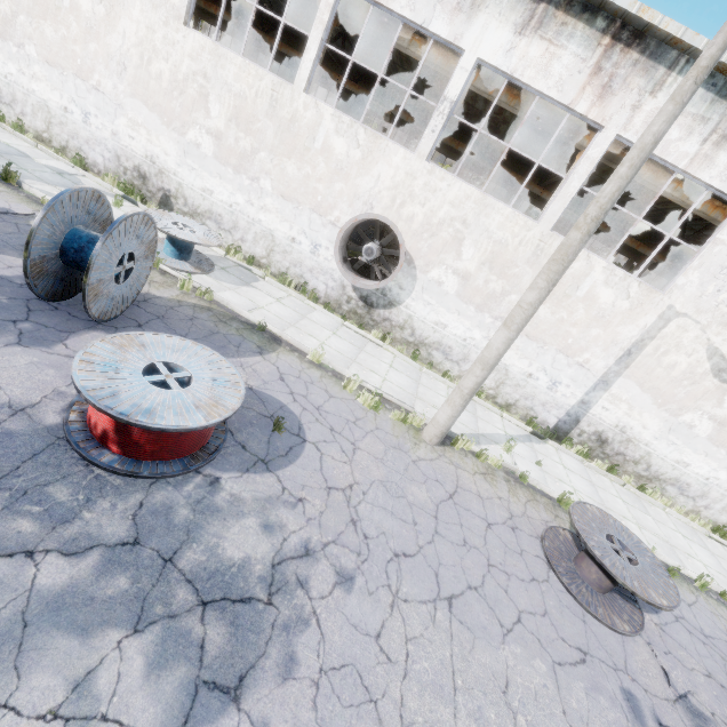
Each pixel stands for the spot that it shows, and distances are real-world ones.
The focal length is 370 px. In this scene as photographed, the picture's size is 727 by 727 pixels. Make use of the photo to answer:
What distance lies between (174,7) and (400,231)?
9.18 metres

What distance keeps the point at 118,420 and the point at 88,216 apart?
14.3 ft

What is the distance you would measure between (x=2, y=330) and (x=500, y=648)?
8457mm

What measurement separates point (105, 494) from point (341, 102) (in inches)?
1193

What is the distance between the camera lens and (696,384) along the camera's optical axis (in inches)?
430

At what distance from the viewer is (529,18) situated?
899 centimetres

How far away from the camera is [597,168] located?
19320 mm

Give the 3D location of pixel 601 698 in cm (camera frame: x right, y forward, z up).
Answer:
(329, 503, -463)

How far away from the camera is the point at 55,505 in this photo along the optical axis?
3903 mm

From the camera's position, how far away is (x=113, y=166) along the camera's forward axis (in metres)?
12.8

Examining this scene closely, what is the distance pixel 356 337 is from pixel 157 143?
9265mm

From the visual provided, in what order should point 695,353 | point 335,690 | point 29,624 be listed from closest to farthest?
point 29,624, point 335,690, point 695,353

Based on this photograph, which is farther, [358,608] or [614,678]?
[614,678]

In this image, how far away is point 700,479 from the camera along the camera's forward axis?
38.9ft

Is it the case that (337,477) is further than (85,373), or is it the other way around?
(337,477)

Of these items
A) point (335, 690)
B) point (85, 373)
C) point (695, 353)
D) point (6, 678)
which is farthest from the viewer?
point (695, 353)

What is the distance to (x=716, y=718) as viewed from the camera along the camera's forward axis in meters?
5.68

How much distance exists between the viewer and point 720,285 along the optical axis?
9943 millimetres

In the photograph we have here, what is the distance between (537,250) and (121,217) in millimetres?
10215

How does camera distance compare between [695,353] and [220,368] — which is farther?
[695,353]

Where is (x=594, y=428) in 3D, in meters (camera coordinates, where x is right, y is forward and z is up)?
(7.66, 12.07, -2.14)

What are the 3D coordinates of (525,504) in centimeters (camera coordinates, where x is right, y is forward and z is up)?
(364, 821, -318)

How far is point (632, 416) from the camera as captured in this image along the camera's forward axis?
38.3 feet
